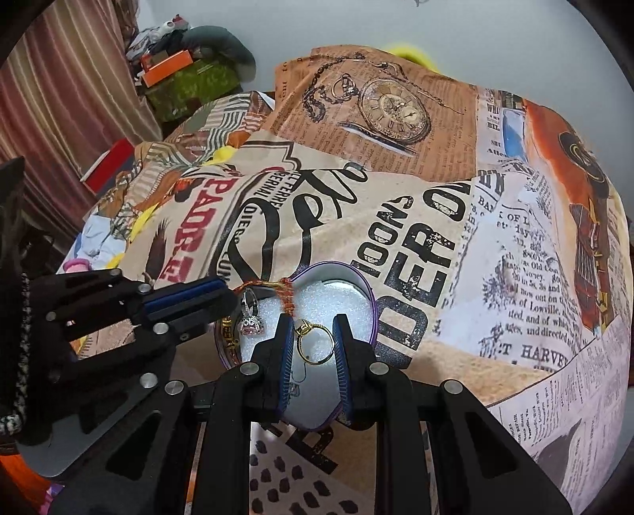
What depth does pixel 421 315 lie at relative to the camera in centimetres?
15.2

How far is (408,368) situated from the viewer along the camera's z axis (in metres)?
0.14

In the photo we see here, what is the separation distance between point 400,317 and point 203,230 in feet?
0.58

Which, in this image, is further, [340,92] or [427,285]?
[340,92]

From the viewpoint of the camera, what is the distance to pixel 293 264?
184 millimetres

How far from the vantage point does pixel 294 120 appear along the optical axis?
346 mm

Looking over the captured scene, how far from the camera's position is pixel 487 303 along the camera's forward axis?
140mm

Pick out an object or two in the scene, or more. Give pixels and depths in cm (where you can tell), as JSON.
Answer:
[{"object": "heart-shaped purple tin", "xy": [367, 295], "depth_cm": 14.0}, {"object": "gold ring", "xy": [315, 343]}, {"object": "pink stone", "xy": [251, 320], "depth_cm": 14.9}, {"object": "orange box", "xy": [168, 69]}]

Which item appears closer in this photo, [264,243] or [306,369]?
[306,369]

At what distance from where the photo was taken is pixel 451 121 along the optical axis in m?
0.33

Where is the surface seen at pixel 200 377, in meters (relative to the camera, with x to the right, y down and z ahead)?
(-0.082, 0.087, 0.157)

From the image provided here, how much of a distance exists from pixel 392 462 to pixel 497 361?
0.13m

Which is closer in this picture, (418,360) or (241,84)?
(418,360)

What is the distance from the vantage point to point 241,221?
206 mm

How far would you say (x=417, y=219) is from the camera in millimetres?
181

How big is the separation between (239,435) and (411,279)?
14.9cm

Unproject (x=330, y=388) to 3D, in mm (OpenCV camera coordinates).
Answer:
(12, 69, 120)

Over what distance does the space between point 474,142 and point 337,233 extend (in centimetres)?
35.5
